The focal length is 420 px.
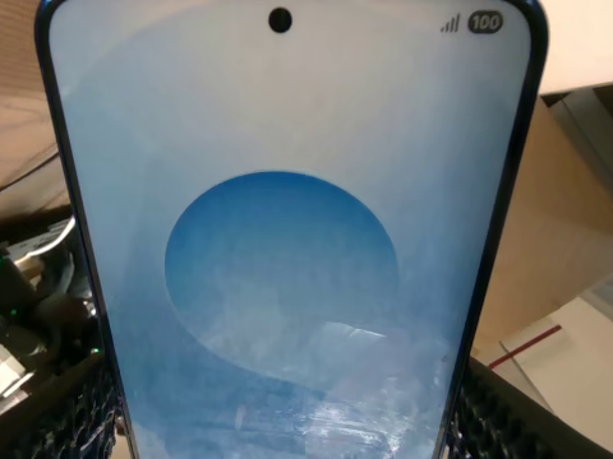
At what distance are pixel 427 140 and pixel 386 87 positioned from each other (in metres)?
0.011

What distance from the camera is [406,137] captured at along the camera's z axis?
0.067m

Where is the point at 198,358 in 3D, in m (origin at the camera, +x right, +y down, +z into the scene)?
(-0.022, 0.027, 0.084)

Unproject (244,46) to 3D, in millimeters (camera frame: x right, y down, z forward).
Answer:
(-9, -28, 62)

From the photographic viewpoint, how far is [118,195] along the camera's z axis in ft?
0.233

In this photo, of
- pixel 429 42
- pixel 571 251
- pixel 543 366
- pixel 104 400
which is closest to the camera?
pixel 429 42

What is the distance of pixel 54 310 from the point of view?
1.491 ft

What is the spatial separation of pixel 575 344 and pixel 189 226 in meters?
3.324

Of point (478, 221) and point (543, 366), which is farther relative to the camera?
point (543, 366)

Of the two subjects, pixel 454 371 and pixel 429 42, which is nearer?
pixel 429 42

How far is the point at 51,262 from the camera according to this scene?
20.88 inches

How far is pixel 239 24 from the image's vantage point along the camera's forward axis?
0.200 ft

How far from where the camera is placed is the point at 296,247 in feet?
0.246

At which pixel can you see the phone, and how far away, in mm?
(286, 255), 76 mm

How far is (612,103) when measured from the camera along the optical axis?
2.732ft

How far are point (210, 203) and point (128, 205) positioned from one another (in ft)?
0.048

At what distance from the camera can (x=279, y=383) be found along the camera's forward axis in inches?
3.41

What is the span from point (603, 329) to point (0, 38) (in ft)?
10.821
